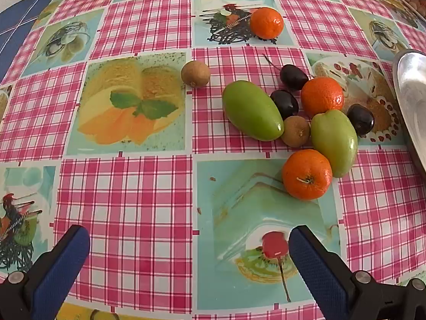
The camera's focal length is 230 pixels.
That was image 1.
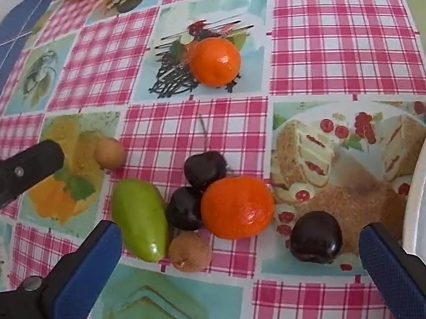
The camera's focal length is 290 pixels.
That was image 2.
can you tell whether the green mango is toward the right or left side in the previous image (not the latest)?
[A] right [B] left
[A]
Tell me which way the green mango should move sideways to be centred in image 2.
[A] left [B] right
[B]
